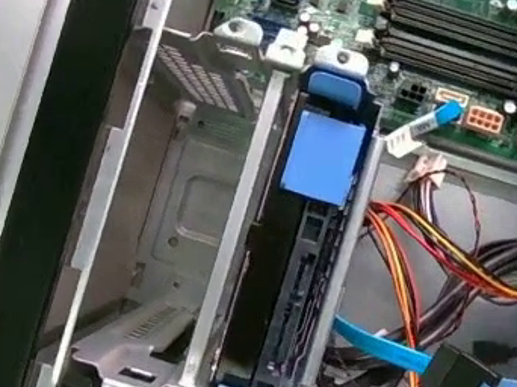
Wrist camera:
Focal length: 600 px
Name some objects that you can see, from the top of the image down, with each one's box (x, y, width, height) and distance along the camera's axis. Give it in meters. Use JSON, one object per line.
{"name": "metal drive bracket", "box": [157, 18, 106, 100], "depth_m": 0.236}
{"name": "metal drive bracket", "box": [311, 42, 58, 37], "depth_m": 0.192}

